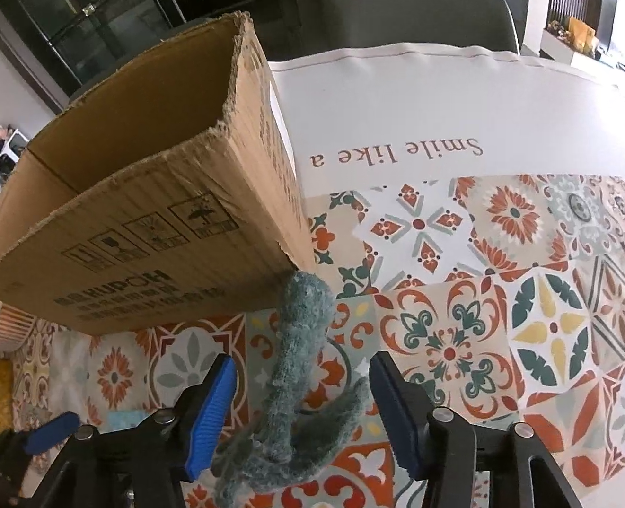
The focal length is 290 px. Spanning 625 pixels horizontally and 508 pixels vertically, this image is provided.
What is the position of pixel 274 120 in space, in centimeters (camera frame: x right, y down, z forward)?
(-2.0, -7.3, 14.7)

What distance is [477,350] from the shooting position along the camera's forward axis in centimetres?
16.5

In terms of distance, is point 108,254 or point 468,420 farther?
point 468,420

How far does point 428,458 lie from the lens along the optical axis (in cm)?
5.7

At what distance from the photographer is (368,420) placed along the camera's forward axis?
15.9 centimetres

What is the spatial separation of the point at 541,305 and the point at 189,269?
0.768 feet

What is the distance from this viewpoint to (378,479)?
139 millimetres

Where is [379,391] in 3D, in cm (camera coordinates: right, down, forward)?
(2.5, 4.9, 9.4)

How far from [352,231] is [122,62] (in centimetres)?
51.2

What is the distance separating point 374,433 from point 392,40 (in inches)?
21.24

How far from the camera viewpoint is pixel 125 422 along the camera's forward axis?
0.182m

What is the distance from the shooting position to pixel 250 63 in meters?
0.105

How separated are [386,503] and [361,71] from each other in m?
0.453

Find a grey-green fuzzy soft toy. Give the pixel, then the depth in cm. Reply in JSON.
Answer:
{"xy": [293, 393], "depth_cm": 10.1}

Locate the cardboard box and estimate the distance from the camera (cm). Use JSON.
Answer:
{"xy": [146, 223], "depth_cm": 9.2}

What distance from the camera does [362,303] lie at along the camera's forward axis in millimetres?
196

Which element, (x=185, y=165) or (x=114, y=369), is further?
(x=114, y=369)

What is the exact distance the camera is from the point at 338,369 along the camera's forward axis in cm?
17.8

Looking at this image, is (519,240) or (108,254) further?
(519,240)
